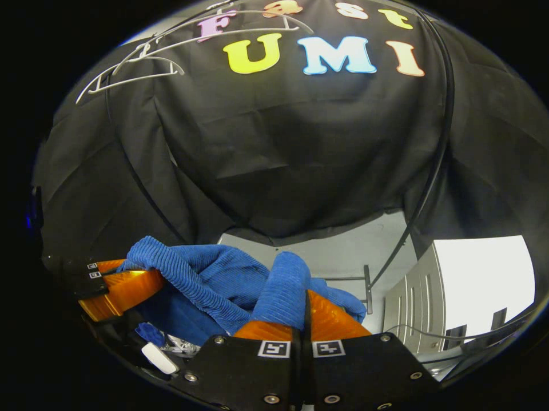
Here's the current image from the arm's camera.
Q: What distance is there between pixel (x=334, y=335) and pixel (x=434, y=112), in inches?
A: around 45.9 inches
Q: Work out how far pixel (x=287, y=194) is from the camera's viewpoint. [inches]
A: around 40.1 inches
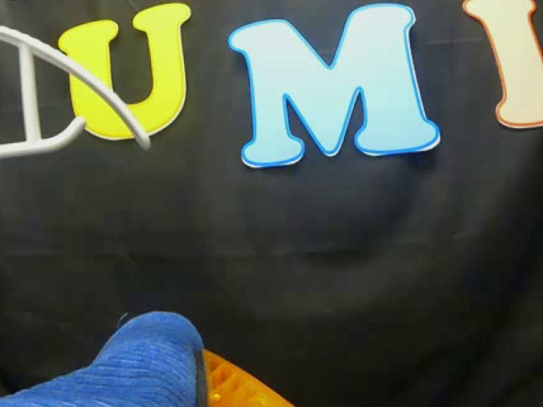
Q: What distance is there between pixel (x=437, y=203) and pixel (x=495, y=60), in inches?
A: around 12.9 inches
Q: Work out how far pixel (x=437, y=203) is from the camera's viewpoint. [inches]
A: around 26.6 inches
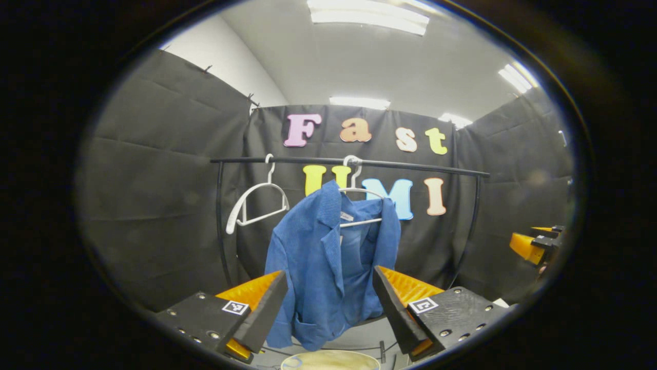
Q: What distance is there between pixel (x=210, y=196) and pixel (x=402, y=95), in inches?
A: around 133.3 inches
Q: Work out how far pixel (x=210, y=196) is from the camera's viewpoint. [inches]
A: around 31.8 inches
